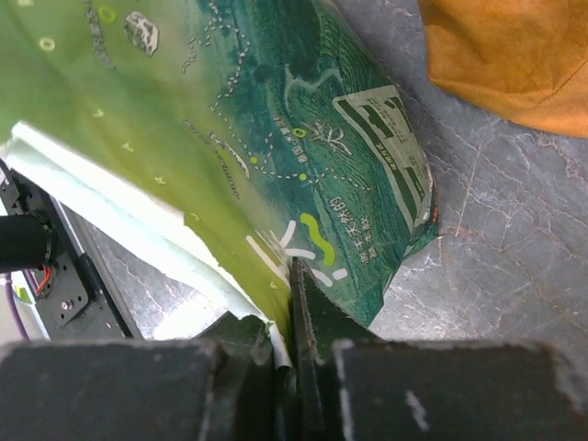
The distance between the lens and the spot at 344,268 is 0.162 metres.
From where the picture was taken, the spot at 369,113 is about 0.201 metres away.
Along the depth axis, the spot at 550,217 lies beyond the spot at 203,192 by 0.124 metres.
